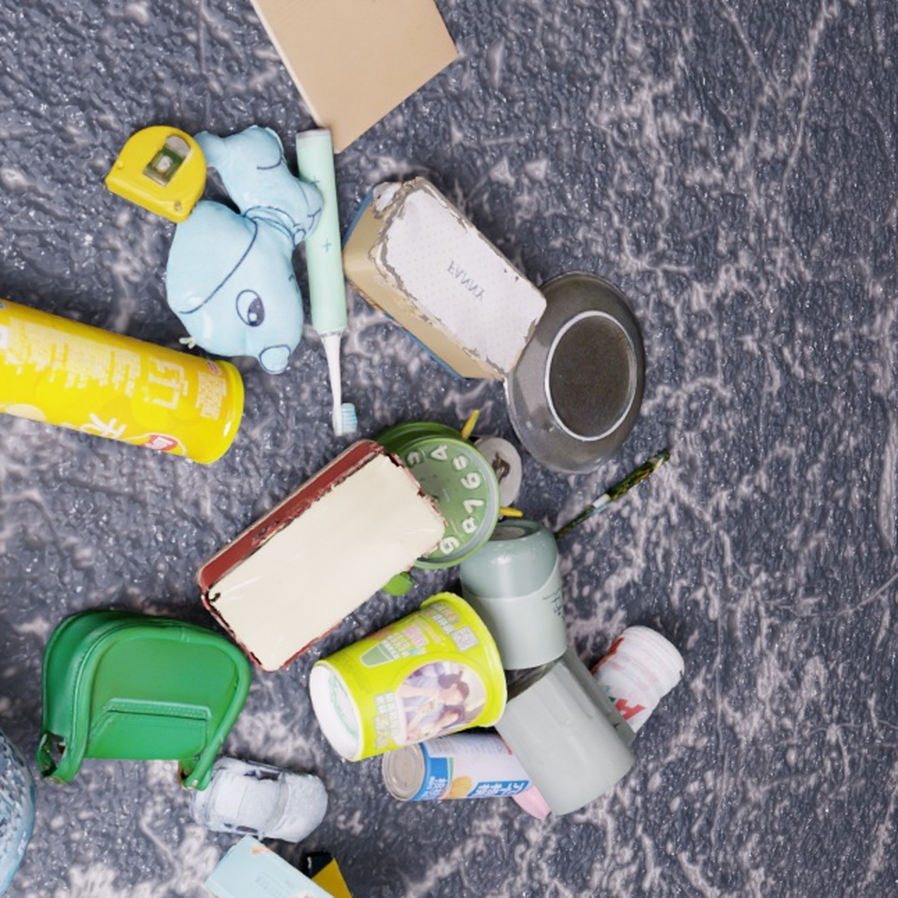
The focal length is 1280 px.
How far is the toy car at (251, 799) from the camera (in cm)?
95.6
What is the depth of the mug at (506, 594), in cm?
106.9
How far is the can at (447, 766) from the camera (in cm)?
106.5
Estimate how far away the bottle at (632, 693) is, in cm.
115.3
